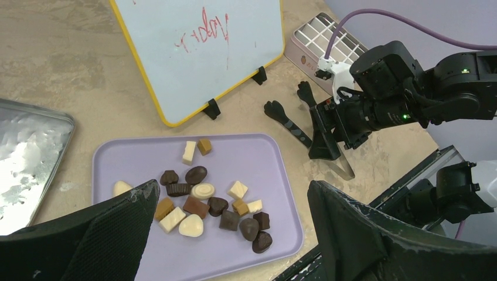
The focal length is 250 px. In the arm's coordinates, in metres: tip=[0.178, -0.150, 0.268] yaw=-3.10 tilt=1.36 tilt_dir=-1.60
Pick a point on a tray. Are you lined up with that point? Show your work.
Tray: pixel (132, 160)
Where the gripper would land if lowered straight down: (187, 244)
Error right in the picture: about -0.097 m
Error up in the picture: about 0.114 m
Picture right, in the arm's axes = (cos(yaw), sin(yaw)) = (cos(-3.10), sin(-3.10)) = (-0.999, -0.042)
Picture up, in the arm's axes = (-sin(yaw), cos(yaw)) = (0.042, -0.999)
Move = error right * picture right + error up * picture up = -0.097 * (-0.999, -0.042) + 0.114 * (0.042, -0.999) = (0.102, -0.110) m
Target = tip + move = (0.178, -0.150) + (0.102, -0.110) = (0.280, -0.260) m
Distance to move = sqrt(0.102^2 + (-0.110)^2) = 0.150 m
Lined up (within 0.02 m)? 0.150 >= 0.02, so no
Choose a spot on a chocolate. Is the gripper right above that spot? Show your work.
Chocolate: pixel (218, 204)
Where the gripper would land if lowered straight down: (187, 244)
Error right in the picture: about 0.037 m
Error up in the picture: about 0.057 m
Picture right, in the arm's axes = (cos(yaw), sin(yaw)) = (cos(-3.10), sin(-3.10)) = (-0.999, -0.042)
Picture up, in the arm's axes = (-sin(yaw), cos(yaw)) = (0.042, -0.999)
Move = error right * picture right + error up * picture up = 0.037 * (-0.999, -0.042) + 0.057 * (0.042, -0.999) = (-0.035, -0.058) m
Target = tip + move = (0.178, -0.150) + (-0.035, -0.058) = (0.143, -0.208) m
Distance to move = sqrt((-0.035)^2 + (-0.058)^2) = 0.068 m
Lined up (within 0.02 m)? 0.068 >= 0.02, so no
